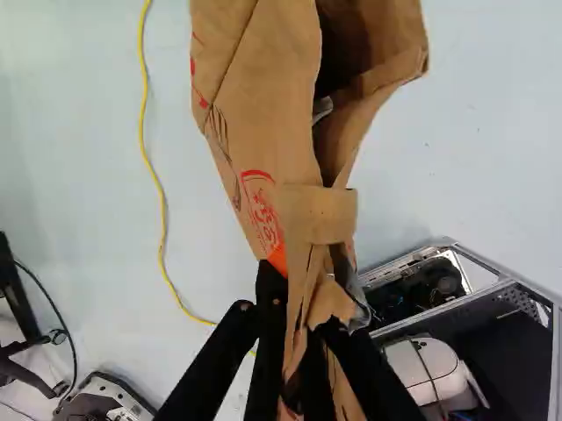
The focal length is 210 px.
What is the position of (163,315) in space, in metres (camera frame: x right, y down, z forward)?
(-0.546, 0.412, 0.901)

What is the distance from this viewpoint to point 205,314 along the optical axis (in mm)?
876

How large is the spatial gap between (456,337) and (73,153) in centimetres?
132.9

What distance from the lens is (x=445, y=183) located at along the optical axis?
0.668 metres

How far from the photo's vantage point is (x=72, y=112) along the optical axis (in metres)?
0.751

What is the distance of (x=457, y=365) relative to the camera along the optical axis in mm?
329

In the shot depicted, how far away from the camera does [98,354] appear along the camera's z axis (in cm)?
100.0

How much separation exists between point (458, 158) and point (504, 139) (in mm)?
138

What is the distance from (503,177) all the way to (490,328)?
0.504 m

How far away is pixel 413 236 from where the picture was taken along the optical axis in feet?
2.351

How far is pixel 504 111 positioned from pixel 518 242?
0.423 metres

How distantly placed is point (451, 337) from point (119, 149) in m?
1.132

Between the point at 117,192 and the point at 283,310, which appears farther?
the point at 117,192

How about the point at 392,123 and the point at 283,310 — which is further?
the point at 392,123

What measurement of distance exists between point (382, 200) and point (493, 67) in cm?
48.3

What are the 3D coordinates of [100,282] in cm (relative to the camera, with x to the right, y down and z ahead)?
(-83.3, 27.6, 90.4)

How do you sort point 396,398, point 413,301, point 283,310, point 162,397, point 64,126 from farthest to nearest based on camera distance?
point 162,397
point 64,126
point 413,301
point 283,310
point 396,398

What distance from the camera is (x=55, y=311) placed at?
979 millimetres

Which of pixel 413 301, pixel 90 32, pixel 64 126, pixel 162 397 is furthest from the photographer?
pixel 162 397

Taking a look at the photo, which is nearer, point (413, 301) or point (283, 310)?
point (283, 310)

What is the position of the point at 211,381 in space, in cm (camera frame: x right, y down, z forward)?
(-3.4, 6.9, 8.8)

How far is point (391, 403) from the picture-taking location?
79 mm

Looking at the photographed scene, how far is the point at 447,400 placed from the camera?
32.2 centimetres
